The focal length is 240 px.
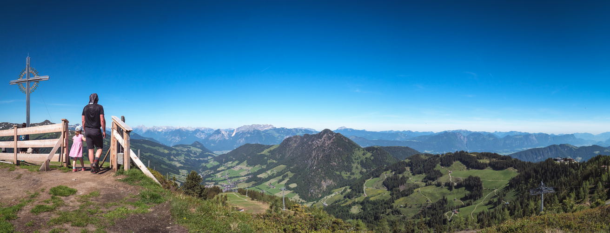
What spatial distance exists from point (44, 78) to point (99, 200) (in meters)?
23.6

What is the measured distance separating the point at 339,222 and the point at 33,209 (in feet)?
50.0

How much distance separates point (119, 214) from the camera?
854 cm

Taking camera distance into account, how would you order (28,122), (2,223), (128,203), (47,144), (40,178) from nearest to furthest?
(2,223) < (128,203) < (40,178) < (47,144) < (28,122)

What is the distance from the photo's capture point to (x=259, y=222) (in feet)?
37.1

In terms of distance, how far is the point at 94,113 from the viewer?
1271cm

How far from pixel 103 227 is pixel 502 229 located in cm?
2128

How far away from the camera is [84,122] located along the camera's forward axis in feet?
42.3

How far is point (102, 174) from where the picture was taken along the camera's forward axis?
1291 centimetres

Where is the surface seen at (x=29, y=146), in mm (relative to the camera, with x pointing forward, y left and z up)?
(16062, 18662, -2028)

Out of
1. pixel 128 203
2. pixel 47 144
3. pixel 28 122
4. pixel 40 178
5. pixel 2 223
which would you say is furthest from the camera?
pixel 28 122

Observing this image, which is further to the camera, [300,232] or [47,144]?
[47,144]

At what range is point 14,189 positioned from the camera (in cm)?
1030

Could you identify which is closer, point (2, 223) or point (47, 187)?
point (2, 223)

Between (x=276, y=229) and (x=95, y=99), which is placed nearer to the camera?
(x=276, y=229)

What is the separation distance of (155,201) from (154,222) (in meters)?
1.95

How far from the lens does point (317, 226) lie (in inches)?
585

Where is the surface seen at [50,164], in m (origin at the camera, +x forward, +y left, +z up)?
(16.17, 17.30, -3.25)

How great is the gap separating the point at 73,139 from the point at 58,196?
6.42 metres

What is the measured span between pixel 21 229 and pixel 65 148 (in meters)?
10.3

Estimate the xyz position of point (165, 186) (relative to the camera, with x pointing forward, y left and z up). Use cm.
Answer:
(1238, 728, -365)

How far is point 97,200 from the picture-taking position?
959 centimetres
